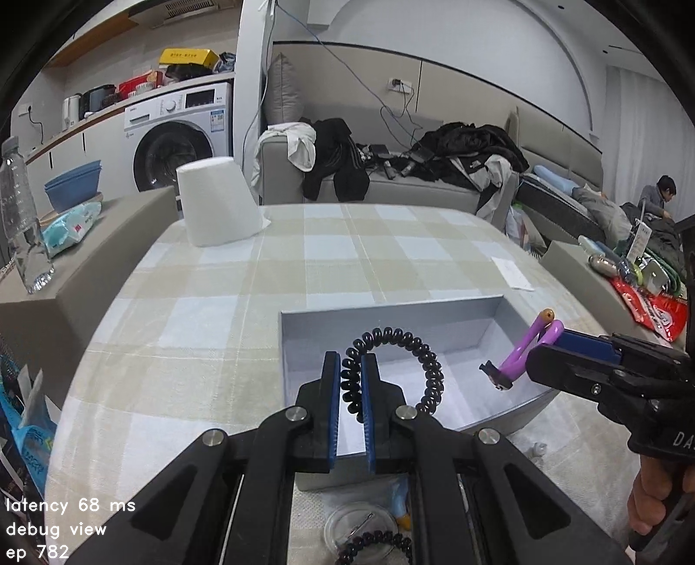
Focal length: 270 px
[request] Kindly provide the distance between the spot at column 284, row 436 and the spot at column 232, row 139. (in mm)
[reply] 1396 mm.
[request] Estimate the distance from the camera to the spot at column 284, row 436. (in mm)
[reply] 67 mm.
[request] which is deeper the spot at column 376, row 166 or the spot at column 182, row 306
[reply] The spot at column 376, row 166.
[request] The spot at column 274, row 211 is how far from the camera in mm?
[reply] 478 mm.
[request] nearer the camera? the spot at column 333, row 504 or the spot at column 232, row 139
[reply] The spot at column 333, row 504.
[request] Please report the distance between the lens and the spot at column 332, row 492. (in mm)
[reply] 132 mm.
